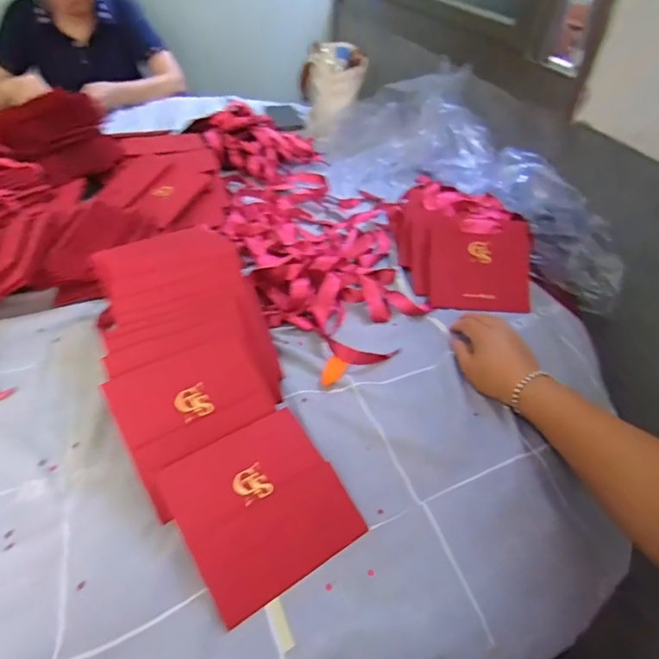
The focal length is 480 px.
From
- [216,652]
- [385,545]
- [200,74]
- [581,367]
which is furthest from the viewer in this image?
[200,74]

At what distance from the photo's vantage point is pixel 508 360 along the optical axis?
54.0cm

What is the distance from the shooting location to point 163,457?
431mm

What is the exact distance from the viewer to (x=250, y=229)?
751mm

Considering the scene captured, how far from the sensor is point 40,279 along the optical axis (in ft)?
1.905

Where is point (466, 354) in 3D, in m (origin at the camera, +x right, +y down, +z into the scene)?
(0.164, 0.031, 0.576)

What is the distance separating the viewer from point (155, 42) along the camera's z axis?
137.1cm

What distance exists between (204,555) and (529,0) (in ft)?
3.174

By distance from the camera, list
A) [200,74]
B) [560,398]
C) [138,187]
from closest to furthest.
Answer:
[560,398]
[138,187]
[200,74]

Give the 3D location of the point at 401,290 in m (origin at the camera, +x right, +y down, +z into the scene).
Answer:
(0.103, -0.056, 0.690)

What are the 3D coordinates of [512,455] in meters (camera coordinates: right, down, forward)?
(0.181, 0.125, 0.474)

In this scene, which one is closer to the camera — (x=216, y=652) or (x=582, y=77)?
(x=216, y=652)

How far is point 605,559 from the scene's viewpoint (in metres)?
0.448

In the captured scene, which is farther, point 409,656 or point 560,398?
point 560,398

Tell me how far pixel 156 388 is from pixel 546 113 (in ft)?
2.649

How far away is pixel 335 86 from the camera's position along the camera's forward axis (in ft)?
3.493

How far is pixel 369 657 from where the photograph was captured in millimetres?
367

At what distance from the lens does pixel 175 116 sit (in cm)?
126.8

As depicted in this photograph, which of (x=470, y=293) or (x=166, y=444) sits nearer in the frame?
(x=166, y=444)

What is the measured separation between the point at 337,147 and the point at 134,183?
16.48 inches

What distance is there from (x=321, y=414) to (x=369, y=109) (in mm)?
750

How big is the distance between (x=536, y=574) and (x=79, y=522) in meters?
0.416

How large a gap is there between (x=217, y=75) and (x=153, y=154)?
1185 millimetres
